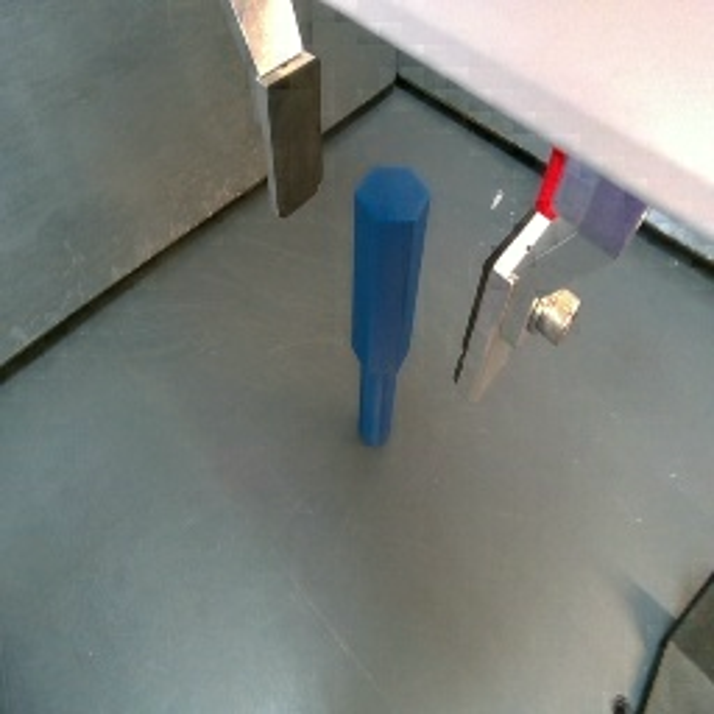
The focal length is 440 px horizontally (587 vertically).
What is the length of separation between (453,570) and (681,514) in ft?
0.34

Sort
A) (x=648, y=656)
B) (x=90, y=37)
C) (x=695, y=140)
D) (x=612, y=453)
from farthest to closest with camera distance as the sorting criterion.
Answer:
(x=90, y=37), (x=612, y=453), (x=648, y=656), (x=695, y=140)

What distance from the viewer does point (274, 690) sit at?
0.16 metres

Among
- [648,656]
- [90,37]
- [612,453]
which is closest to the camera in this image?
[648,656]

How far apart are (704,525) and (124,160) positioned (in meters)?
0.31

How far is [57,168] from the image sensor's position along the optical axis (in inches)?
8.71

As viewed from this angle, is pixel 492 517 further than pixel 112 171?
No

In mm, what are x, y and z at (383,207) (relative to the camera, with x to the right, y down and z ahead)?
(10, -33, 126)

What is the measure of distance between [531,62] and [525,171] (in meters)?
0.27

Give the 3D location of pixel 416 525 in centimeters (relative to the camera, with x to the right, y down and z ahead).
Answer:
(2.9, 5.3, 18.5)

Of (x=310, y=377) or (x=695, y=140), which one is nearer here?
(x=695, y=140)

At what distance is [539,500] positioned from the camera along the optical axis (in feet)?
0.63

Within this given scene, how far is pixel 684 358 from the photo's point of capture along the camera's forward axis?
23.0cm

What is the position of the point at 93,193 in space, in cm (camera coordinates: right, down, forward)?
(-13.6, -6.7, 23.1)

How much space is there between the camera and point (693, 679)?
0.504 feet

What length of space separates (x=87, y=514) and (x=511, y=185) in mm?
286

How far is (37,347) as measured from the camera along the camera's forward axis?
22.8 cm

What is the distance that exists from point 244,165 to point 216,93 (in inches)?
1.39

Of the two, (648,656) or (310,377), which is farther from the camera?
(310,377)

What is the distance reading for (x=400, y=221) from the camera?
0.405 feet

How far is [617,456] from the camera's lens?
202mm

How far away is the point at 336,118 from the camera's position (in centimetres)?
31.9

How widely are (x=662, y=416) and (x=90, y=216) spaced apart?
303 mm
